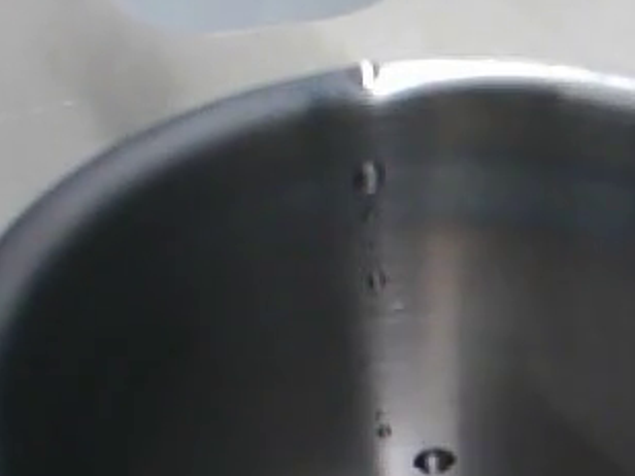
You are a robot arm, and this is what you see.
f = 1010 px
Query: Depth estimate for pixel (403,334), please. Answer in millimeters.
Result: Approximately 122 millimeters
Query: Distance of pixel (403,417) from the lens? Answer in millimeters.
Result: Approximately 126 millimeters
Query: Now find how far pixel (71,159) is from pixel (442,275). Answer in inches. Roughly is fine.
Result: Approximately 6 inches
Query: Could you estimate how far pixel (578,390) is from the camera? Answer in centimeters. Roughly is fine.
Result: Approximately 12 centimeters
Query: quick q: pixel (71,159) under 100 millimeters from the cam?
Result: No
